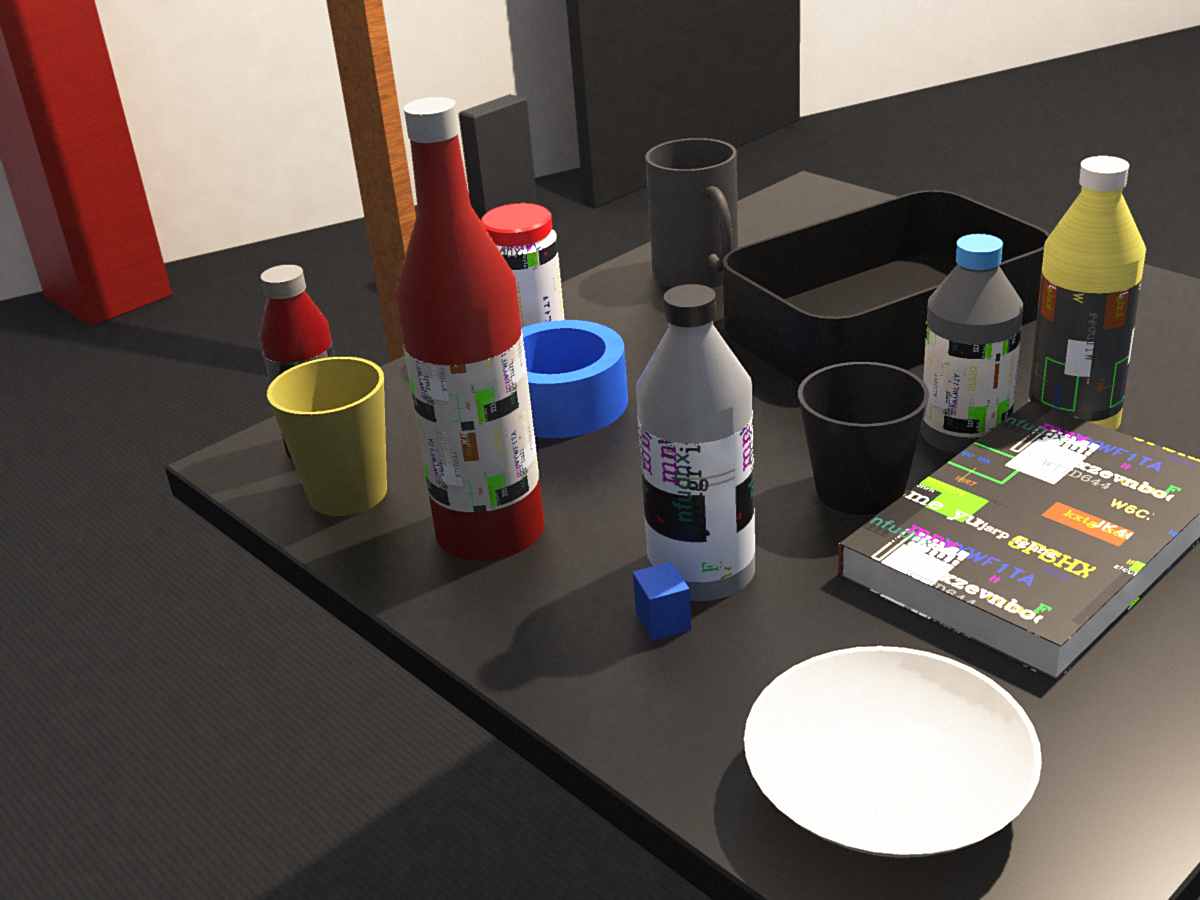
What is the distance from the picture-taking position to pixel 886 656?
0.775m

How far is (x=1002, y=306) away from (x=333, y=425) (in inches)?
18.20

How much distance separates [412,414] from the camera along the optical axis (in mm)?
1105

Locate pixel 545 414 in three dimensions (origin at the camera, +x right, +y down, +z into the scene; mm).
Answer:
(-41, -27, 1047)

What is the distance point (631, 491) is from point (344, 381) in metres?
0.223

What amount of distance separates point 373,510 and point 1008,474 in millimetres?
442

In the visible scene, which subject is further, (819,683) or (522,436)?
(522,436)

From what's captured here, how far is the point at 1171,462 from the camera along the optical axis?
3.020ft

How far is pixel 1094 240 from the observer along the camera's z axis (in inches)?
36.56

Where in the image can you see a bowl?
(892, 751)

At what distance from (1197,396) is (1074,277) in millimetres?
178

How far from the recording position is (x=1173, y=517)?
86.9 centimetres

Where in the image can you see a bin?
(863, 279)

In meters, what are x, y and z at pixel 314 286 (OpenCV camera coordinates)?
(-0.624, -0.357, 3.020)

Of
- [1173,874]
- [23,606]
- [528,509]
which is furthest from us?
[23,606]

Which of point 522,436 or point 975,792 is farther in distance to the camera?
point 522,436

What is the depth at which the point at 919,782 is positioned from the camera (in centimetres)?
72.7

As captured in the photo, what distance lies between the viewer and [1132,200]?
10.115ft

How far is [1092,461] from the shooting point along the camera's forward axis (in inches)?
36.55
